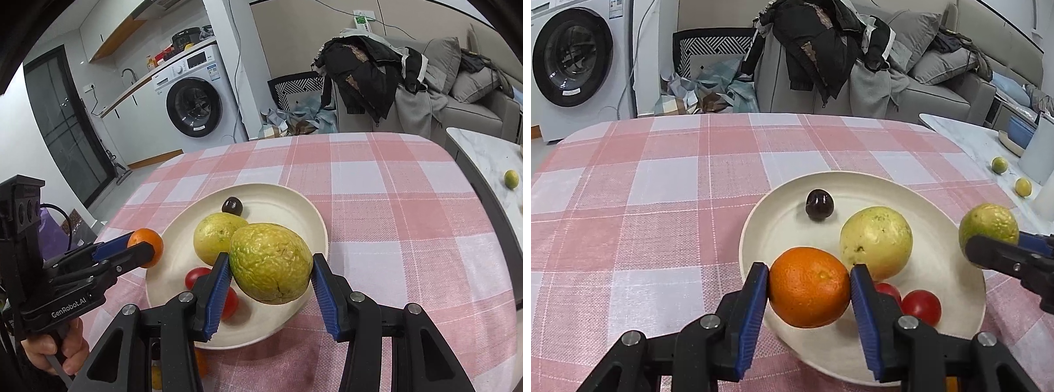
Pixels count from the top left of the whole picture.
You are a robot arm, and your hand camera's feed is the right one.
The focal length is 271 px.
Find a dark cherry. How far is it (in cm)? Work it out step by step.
Position in the image: (820, 204)
Edge pixels: (810, 192), (828, 217)
Size in pixels = √((828 − 810)² + (217 − 192)²) = 31 px
Actual size ≈ 2.6 cm
Depth = focal length × actual size / size in pixels = 271 × 2.6 / 31 = 22.7 cm
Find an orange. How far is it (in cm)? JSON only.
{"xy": [810, 287], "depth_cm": 10.9}
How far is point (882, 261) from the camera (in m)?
0.17
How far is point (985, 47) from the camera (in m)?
1.69
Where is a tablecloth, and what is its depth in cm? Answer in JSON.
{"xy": [641, 233], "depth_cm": 19.3}
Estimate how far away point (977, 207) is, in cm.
15.9
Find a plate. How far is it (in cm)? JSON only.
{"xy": [970, 312], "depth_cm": 16.8}
